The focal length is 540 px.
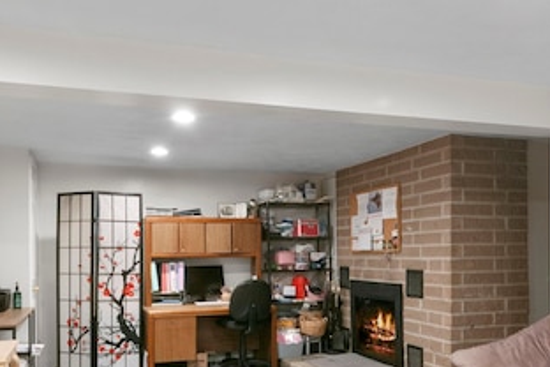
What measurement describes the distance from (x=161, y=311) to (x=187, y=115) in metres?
2.42

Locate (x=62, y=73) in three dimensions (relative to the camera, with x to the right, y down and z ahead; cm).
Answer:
(-99, -50, 254)

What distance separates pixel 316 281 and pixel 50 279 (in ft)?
10.0

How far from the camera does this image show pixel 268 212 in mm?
6313

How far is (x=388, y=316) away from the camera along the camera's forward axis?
5.35 metres

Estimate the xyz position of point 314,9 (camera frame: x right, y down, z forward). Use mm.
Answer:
(163, -716, 2330)

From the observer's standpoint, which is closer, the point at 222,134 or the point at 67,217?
the point at 222,134

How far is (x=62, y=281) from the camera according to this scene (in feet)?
17.4

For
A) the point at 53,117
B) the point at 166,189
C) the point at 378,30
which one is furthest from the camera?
the point at 166,189

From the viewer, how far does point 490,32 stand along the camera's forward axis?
2.62 meters

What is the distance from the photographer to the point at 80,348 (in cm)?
518

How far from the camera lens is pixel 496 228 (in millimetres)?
4702

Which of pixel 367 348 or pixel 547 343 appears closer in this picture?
pixel 547 343

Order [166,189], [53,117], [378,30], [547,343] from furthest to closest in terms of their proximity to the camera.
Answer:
[166,189] → [53,117] → [547,343] → [378,30]

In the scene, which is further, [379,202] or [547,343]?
[379,202]

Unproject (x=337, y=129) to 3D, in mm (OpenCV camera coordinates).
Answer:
(493, -413, 4342)

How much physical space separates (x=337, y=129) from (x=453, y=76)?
1.23 m

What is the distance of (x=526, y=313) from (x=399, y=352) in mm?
1175

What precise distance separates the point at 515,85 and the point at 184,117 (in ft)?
7.06

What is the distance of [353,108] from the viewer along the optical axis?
304cm

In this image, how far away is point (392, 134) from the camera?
4553 mm

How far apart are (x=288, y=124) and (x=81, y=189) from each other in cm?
286

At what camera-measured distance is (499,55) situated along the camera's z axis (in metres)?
2.93
